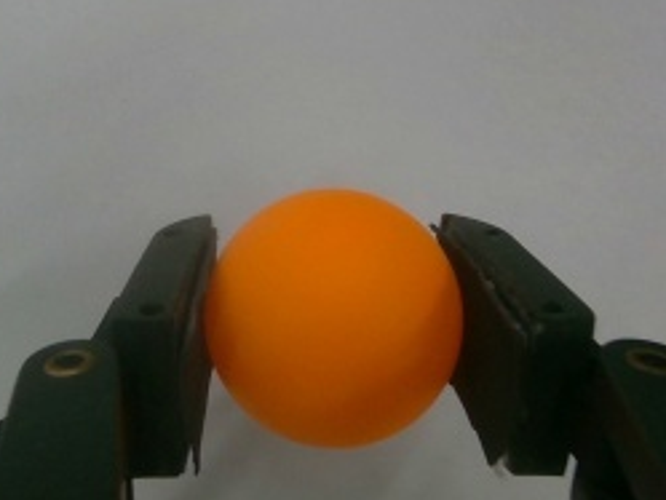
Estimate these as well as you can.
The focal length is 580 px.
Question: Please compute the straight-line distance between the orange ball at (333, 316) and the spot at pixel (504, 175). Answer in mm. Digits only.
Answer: 129

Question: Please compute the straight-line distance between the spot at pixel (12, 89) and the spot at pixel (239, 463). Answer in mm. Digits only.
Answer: 121

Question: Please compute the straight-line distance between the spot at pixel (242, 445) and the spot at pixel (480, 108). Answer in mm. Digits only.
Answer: 129

